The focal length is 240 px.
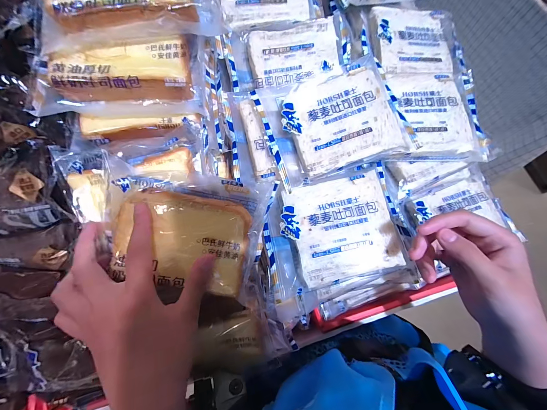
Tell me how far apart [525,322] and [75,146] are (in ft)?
1.37

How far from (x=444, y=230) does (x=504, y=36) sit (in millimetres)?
1430

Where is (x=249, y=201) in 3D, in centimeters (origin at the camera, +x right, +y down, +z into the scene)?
(-2.3, -0.3, 23.1)

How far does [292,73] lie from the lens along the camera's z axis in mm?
277

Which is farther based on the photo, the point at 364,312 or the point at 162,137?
the point at 364,312

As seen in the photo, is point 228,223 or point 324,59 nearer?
point 228,223

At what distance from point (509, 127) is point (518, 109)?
0.07 meters

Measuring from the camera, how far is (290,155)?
0.25m

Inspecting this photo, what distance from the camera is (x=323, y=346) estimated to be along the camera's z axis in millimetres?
321

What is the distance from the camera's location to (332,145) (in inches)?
9.54

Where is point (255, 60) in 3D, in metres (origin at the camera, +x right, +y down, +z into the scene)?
(-0.021, -0.168, 0.274)

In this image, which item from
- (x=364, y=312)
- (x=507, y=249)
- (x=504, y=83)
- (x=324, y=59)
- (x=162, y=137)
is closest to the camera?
(x=507, y=249)

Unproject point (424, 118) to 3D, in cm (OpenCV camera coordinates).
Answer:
(16.6, -9.5, 25.9)

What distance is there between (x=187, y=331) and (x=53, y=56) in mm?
258

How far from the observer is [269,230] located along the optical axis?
24.7 centimetres

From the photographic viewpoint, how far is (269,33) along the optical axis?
0.27 m

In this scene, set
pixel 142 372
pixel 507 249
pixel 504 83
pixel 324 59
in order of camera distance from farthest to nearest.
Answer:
pixel 504 83 → pixel 324 59 → pixel 507 249 → pixel 142 372

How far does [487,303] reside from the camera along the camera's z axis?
0.18 m

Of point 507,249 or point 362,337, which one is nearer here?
point 507,249

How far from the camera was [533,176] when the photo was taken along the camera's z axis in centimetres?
149.7

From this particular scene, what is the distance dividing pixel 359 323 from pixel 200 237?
26.3cm

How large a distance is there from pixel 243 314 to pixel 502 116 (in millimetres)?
1473

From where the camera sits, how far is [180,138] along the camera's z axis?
0.760 ft
